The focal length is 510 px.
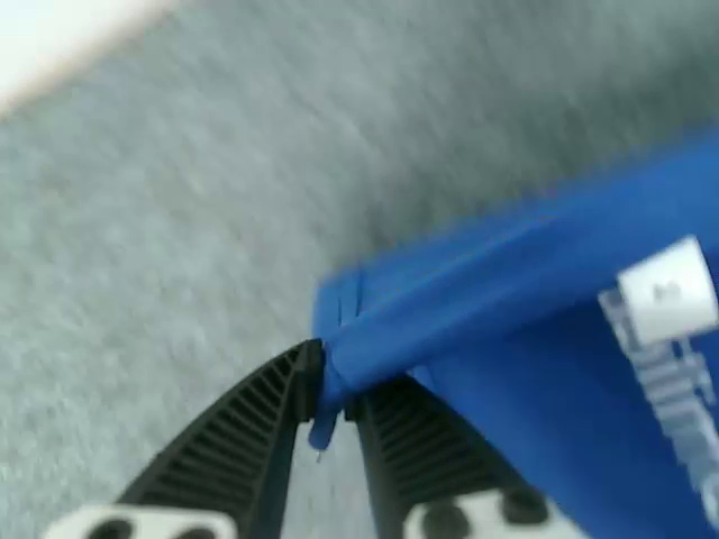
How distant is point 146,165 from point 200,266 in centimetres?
5.0

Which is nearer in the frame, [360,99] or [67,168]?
[360,99]

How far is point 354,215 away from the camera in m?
0.187

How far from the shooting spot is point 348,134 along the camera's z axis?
19.1 cm

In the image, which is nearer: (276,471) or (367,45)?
(276,471)

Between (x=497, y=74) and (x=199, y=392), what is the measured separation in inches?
6.34

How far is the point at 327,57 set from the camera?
19.6 centimetres

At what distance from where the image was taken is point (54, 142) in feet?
0.740

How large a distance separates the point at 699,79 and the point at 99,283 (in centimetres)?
23.3

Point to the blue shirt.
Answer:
(529,304)

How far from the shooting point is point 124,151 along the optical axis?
0.215 m

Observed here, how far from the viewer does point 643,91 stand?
0.166 meters

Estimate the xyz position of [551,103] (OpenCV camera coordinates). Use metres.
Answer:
(0.066, -0.057, 0.173)

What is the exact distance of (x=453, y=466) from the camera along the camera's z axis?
8.8 cm

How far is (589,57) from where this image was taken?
0.562 feet

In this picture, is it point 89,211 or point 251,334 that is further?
point 89,211

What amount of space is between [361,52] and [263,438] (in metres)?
0.151

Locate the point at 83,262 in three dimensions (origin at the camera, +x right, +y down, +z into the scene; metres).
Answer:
(-0.116, -0.004, 0.216)
